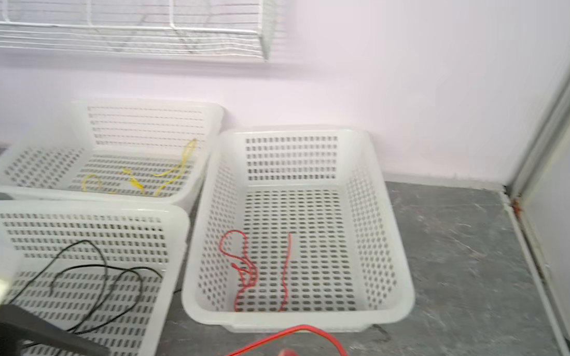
Checking: how far is point (167, 276) from my camera right now?

40.7 centimetres.

From where this photo was taken, how far away is point (366, 61)?

59.3 centimetres.

Can you tell how far point (66, 118) is from the camera?

70.5 centimetres.

Depth to point (403, 40), please.

56.4 centimetres.

How far does point (518, 327) lie from the point of view of this shot?

46.2 centimetres.

Tell me the distance from the viewpoint to point (283, 250).

55.1 centimetres.

